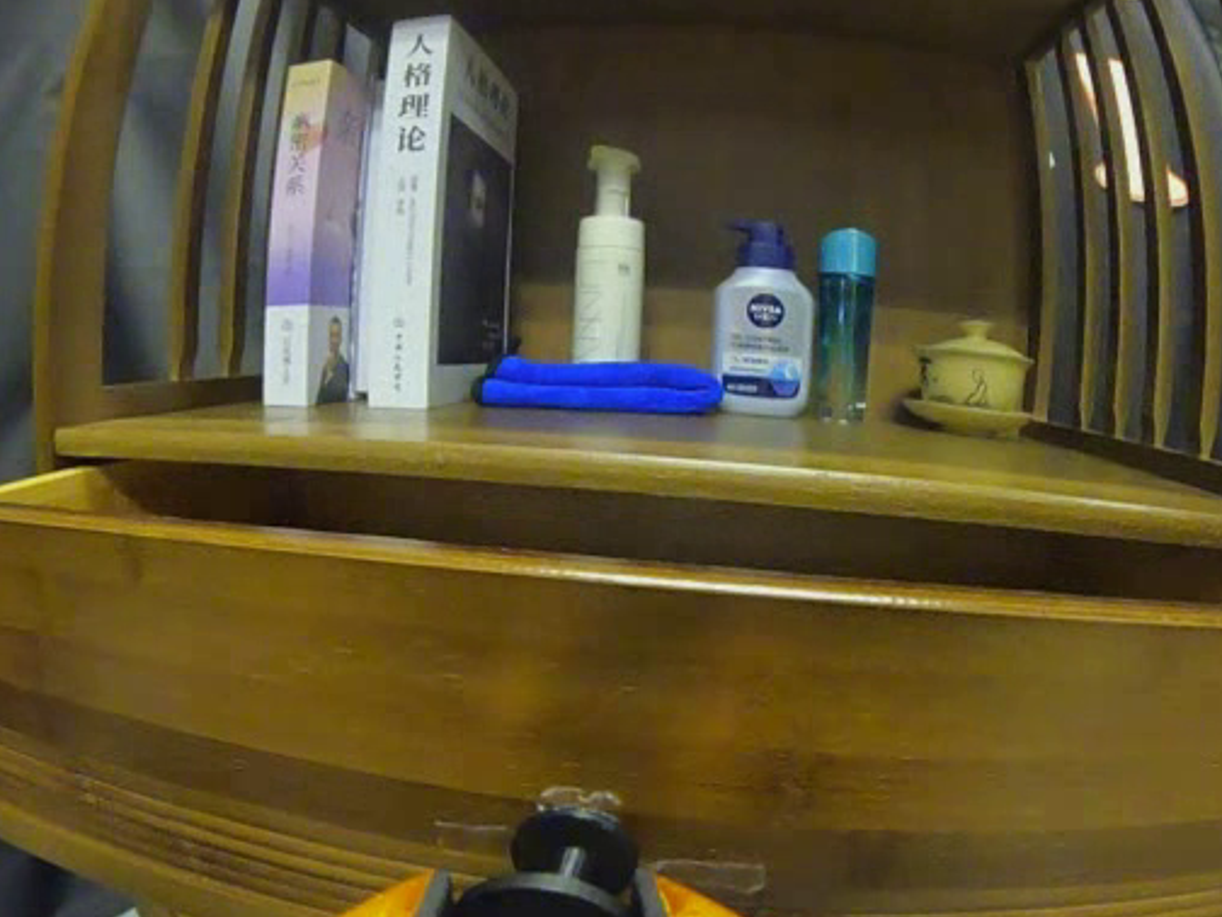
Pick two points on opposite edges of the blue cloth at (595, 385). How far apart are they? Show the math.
Physical span ≈ 13.7 cm
Edges: (484, 381), (719, 390)
Apparent span = √((719 − 484)² + (390 − 381)²) = 235 px
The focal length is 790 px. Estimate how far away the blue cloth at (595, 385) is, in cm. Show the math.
Distance from the camera = focal length × physical span / apparent span = 790 × 13.7 / 235 = 46.1 cm
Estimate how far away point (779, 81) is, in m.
0.507
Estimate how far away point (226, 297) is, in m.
0.434
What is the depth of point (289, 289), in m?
0.413
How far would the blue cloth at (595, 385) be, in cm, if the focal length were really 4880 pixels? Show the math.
Distance from the camera = focal length × physical span / apparent span = 4880 × 13.7 / 235 = 284.5 cm
